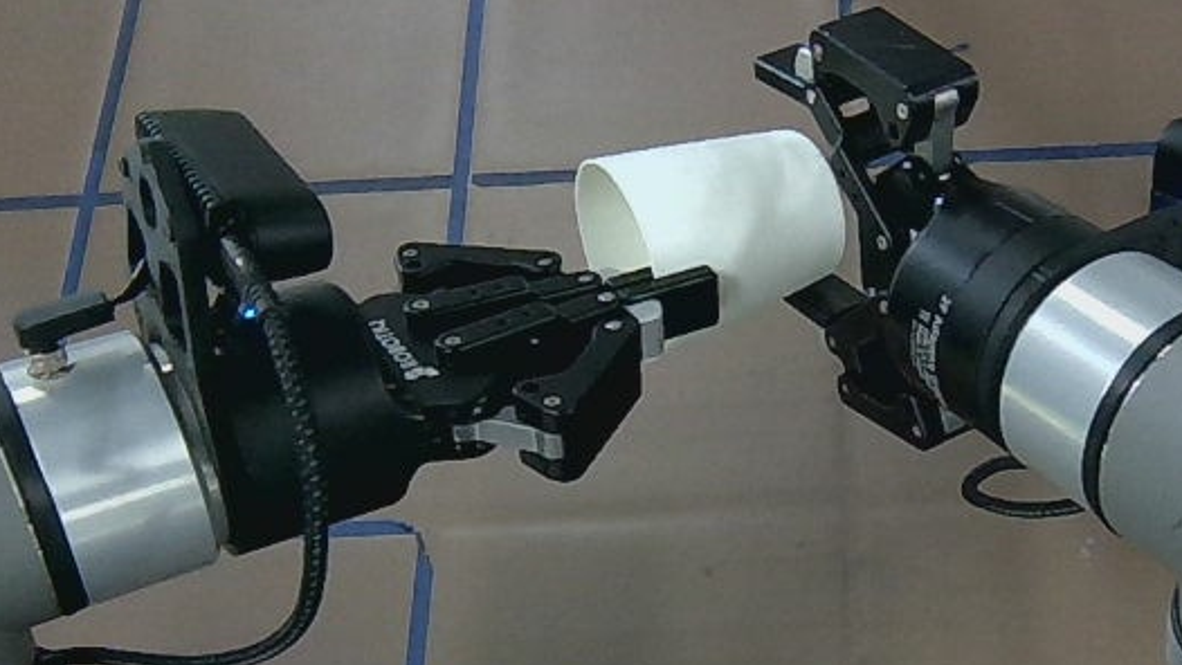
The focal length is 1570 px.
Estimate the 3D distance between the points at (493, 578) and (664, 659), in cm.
11.1
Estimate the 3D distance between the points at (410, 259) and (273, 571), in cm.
39.7
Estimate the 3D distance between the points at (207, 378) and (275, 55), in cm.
69.3
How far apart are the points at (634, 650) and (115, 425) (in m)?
0.442
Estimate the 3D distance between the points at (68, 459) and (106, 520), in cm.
1.9
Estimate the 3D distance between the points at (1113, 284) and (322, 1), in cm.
79.5
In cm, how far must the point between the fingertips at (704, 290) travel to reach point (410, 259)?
10.3
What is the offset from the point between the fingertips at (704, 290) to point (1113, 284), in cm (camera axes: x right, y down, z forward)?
12.6, 1.5, -10.7
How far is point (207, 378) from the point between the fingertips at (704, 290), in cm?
18.4
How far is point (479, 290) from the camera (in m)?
0.525
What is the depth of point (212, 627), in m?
0.875
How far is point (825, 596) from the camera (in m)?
0.868
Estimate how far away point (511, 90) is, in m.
1.025
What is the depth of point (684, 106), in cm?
100.9
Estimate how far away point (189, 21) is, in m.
1.060
